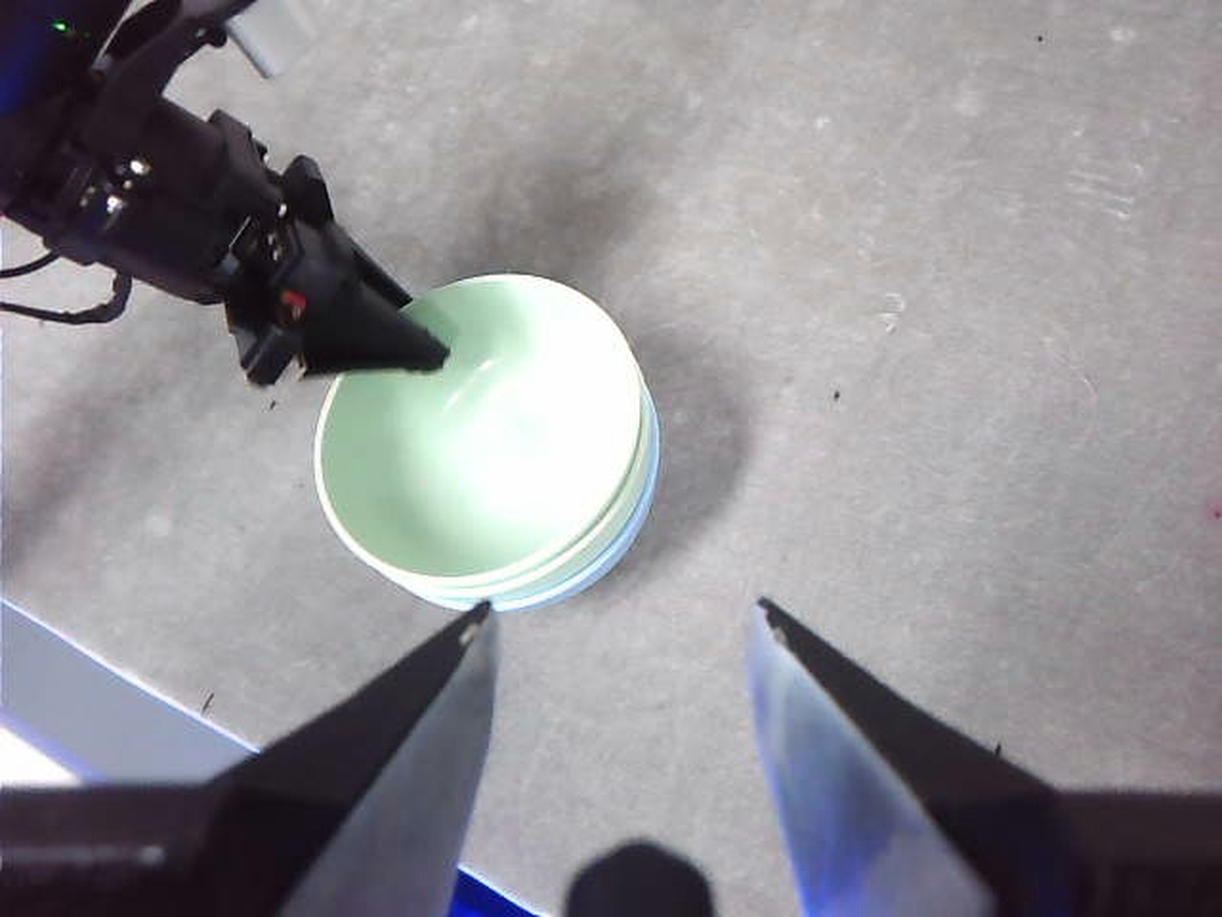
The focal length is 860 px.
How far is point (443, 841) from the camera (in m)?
0.103
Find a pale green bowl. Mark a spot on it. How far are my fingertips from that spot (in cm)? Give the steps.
Where the fingertips would meet: pixel (625, 621), depth: about 13.4 cm
Pale green bowl: pixel (461, 476), depth: about 39.9 cm
Ahead = object depth - fingertip depth = 39.9 - 13.4 = 26.5 cm
Right of the fingertips: about -7.7 cm
Down from the fingertips: about -1.6 cm
Total distance = sqrt(ahead^2 + right^2 + down^2) = sqrt(26.5^2 + (-7.7)^2 + (-1.6)^2) = 27.6 cm
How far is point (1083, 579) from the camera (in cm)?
34.9
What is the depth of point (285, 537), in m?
0.438
